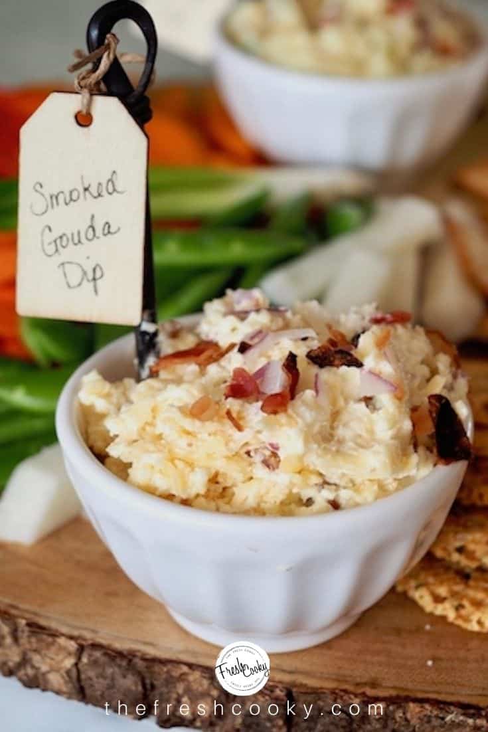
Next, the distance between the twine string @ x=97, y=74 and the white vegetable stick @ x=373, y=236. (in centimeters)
22.0 cm
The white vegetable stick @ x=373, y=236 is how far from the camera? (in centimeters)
56.7 cm
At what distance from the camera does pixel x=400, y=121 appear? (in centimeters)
62.1 cm
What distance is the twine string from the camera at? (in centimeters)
36.5 cm
